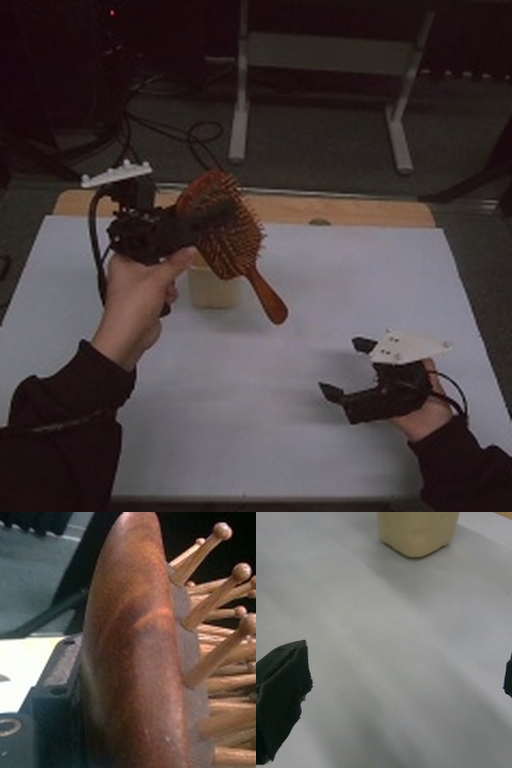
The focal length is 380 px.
What's the depth to the spot at (27,652)? A rough figure will do. Reply in plain English.
Roughly 23 inches.

Camera-to-spot at (14,698) range? A rough figure will do. Reply in plain English.
That's 18 inches.

At what distance from the camera does the spot at (217,560) appear? A rough figure will do. Reply in plain English.
The depth is 50 inches.

